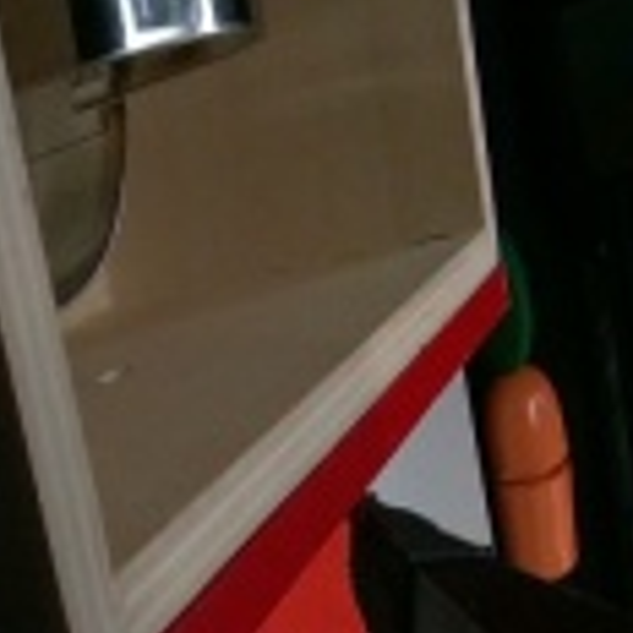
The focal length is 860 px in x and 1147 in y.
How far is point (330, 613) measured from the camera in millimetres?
241

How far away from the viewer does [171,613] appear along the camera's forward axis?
77mm

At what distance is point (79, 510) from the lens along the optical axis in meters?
0.07

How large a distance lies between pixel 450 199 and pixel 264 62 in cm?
3.9

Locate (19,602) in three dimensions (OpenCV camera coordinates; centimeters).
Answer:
(-2.4, 1.8, 6.6)

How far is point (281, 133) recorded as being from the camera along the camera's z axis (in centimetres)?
16.0

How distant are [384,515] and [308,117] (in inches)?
2.24

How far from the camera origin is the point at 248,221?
0.16m

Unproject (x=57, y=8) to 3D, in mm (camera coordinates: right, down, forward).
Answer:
(-36, -32, 118)

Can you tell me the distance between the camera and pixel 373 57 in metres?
0.15

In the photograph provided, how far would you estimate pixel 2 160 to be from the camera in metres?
0.06

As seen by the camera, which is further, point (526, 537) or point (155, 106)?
point (526, 537)

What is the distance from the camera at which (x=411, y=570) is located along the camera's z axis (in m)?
0.12

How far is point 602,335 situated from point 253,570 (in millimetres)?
564

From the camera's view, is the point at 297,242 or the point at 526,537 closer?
the point at 297,242

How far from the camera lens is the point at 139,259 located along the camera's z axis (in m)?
0.17

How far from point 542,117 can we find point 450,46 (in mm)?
425

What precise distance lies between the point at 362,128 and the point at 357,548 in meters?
0.06

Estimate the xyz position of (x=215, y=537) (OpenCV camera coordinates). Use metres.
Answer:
(-0.010, 0.017, 0.084)

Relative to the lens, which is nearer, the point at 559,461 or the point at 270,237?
the point at 270,237
